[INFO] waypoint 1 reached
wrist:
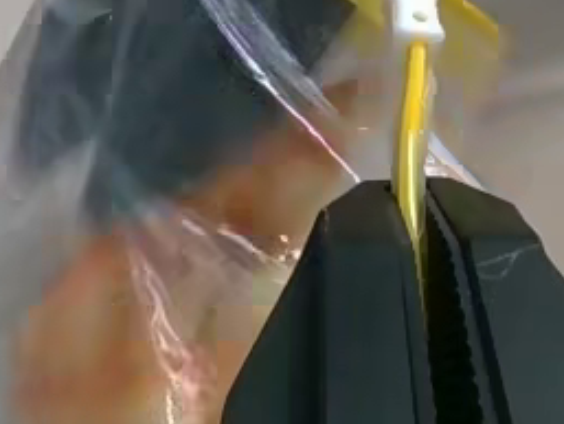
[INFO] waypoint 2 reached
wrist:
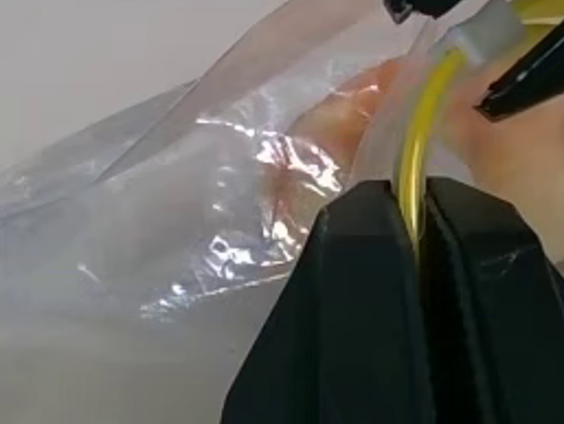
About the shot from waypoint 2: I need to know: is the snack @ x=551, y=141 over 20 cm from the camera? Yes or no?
no
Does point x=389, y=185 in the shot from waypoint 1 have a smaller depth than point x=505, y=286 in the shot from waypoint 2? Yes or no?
no
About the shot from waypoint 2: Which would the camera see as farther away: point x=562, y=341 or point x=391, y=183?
point x=391, y=183
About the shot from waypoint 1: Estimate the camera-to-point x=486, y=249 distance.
about 7.8 cm
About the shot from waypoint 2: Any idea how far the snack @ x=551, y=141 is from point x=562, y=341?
about 9.2 cm
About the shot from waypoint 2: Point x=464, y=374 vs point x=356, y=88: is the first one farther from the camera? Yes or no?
no
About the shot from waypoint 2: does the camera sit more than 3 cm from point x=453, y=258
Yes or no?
yes
